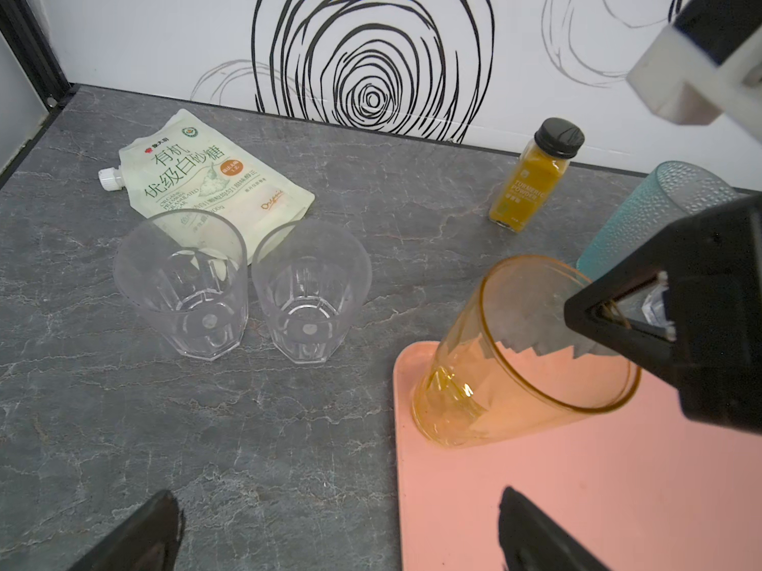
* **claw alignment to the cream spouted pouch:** Left by 14 cm, then up by 4 cm.
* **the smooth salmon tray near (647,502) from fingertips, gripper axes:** Right by 25 cm, then down by 16 cm, then forward by 12 cm.
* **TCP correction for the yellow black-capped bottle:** Right by 21 cm, then up by 4 cm.
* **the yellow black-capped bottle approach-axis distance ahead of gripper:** 31 cm.
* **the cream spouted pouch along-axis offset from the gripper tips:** 34 cm.
